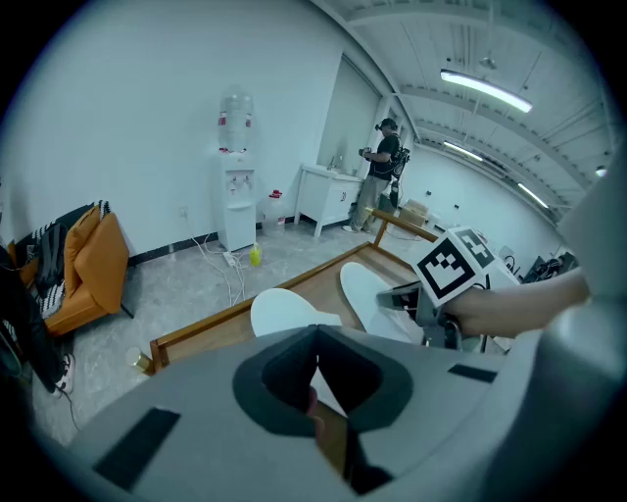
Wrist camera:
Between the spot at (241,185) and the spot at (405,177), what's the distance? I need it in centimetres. about 538.8 cm
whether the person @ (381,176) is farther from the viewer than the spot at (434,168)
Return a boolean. false
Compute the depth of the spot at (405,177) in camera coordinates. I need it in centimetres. about 431.5 cm
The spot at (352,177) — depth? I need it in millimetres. about 1702 mm
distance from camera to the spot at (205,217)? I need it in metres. about 1.199 m
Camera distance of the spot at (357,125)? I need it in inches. about 78.8 in
